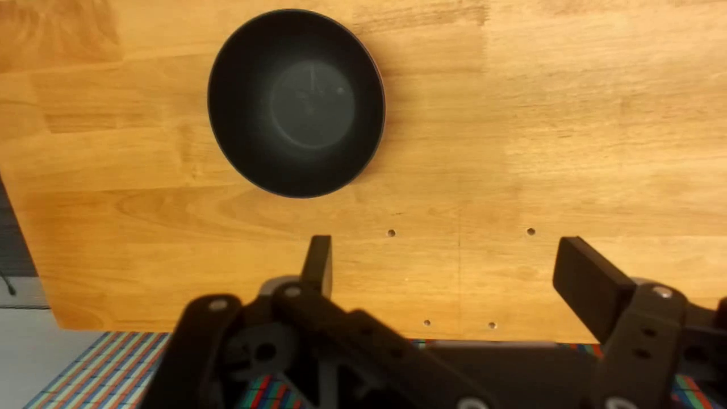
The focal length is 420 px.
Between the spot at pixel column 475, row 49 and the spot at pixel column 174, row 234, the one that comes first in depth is the spot at pixel column 475, row 49.
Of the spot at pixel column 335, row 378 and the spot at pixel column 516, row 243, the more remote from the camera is the spot at pixel column 516, row 243.
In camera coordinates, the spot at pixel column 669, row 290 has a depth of 116 mm.
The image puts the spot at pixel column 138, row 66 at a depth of 484 mm.
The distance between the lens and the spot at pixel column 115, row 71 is 490 mm.
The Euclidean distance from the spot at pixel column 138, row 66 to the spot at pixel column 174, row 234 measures 212 mm.
